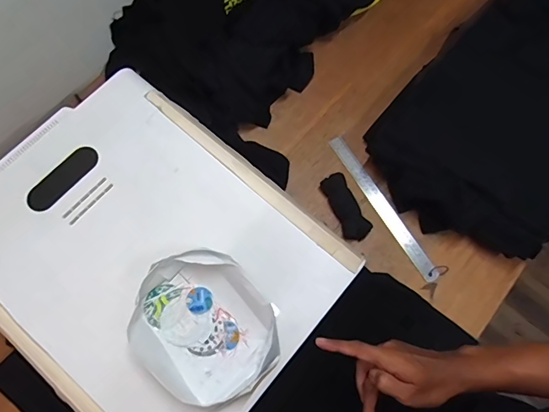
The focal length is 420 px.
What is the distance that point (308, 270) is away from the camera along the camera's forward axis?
590 millimetres

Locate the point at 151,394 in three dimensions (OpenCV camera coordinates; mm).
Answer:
(-158, 243, 541)

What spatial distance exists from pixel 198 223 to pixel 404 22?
71.3 centimetres

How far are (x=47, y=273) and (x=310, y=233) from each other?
374 millimetres

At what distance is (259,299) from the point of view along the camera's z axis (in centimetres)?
53.9

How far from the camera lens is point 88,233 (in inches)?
23.82

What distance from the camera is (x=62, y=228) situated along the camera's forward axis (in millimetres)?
606

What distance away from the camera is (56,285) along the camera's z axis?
1.905ft

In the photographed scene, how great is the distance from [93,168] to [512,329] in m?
1.51

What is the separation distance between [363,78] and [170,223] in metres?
0.56

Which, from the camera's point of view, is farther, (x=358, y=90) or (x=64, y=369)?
(x=358, y=90)

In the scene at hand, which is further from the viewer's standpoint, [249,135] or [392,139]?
[249,135]

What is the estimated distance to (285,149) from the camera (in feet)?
2.76

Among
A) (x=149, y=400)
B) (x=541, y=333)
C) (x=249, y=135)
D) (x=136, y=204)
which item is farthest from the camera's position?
(x=541, y=333)

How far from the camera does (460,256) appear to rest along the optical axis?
766 millimetres

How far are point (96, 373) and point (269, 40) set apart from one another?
2.072 feet

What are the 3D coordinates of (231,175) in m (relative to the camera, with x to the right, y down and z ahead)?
(-0.066, -0.046, 0.635)

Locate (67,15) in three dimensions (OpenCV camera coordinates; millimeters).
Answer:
(-408, -374, 826)

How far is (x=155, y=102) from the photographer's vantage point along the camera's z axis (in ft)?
2.23

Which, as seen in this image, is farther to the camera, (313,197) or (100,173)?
(313,197)

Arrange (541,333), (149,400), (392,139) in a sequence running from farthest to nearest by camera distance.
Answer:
(541,333), (392,139), (149,400)

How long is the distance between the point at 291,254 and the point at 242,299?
0.308 feet

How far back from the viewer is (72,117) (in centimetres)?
66.5
